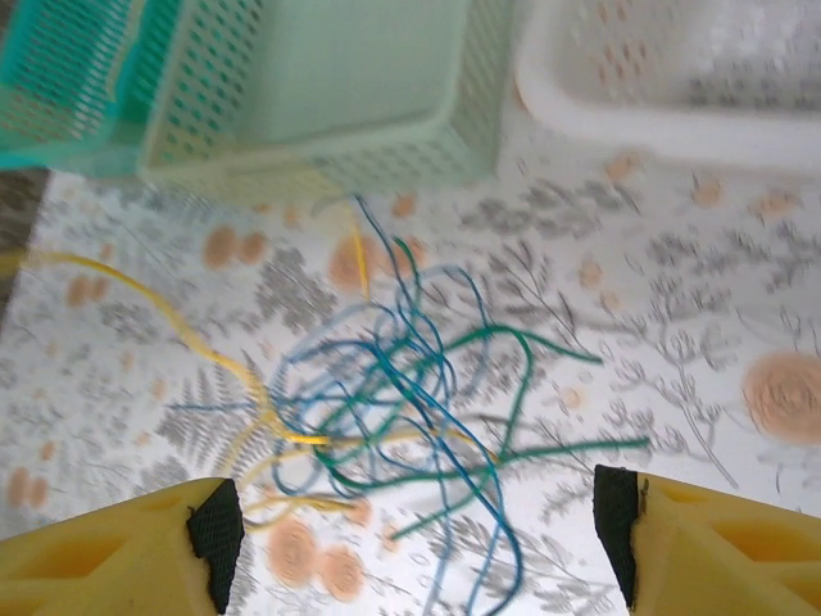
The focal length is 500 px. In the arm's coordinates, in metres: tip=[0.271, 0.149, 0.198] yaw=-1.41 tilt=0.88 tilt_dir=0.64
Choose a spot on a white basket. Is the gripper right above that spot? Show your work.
White basket: pixel (711, 82)
Where the gripper would land: (598, 480)
Gap right in the picture ≈ 0.083 m
Gap up in the picture ≈ 0.196 m
Picture right, in the arm's axes = (cos(yaw), sin(yaw)) = (cos(-1.41), sin(-1.41)) = (0.160, -0.987)
Picture up, in the arm's axes = (-sin(yaw), cos(yaw)) = (0.987, 0.160)
Move = gap right × picture right + gap up × picture up = 0.083 × (0.160, -0.987) + 0.196 × (0.987, 0.160) = (0.207, -0.051) m
Goal = tip + move = (0.271, 0.149) + (0.207, -0.051) = (0.478, 0.098) m
Distance to move = √(0.207² + (-0.051)²) = 0.213 m
Lined up (within 0.02 m)? 0.213 ≥ 0.02, so no
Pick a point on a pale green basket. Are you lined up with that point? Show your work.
Pale green basket: pixel (291, 99)
Where the gripper would land: (598, 480)
Gap right in the picture ≈ -0.209 m
Gap up in the picture ≈ 0.308 m
Picture right, in the arm's axes = (cos(yaw), sin(yaw)) = (cos(-1.41), sin(-1.41)) = (0.160, -0.987)
Picture up, in the arm's axes = (-sin(yaw), cos(yaw)) = (0.987, 0.160)
Move = gap right × picture right + gap up × picture up = -0.209 × (0.160, -0.987) + 0.308 × (0.987, 0.160) = (0.271, 0.256) m
Goal = tip + move = (0.271, 0.149) + (0.271, 0.256) = (0.542, 0.405) m
Distance to move = √(0.271² + 0.256²) = 0.373 m
Lined up (within 0.02 m)? 0.373 ≥ 0.02, so no
